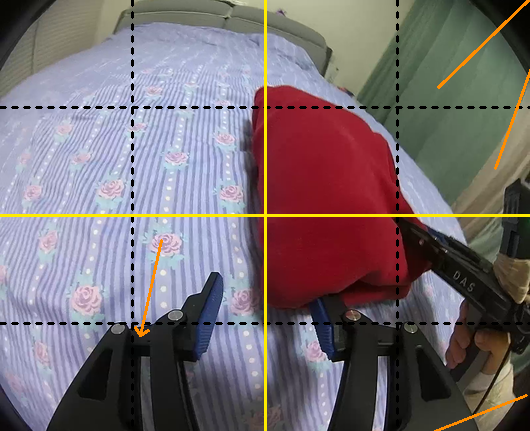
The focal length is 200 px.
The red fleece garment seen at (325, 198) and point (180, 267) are 3.8 in apart.
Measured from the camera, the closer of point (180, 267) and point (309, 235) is point (309, 235).
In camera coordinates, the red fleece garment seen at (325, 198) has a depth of 4.0 in.
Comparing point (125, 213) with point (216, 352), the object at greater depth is point (125, 213).
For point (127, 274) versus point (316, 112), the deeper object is point (316, 112).
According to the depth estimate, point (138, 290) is 4.1 in from the camera.
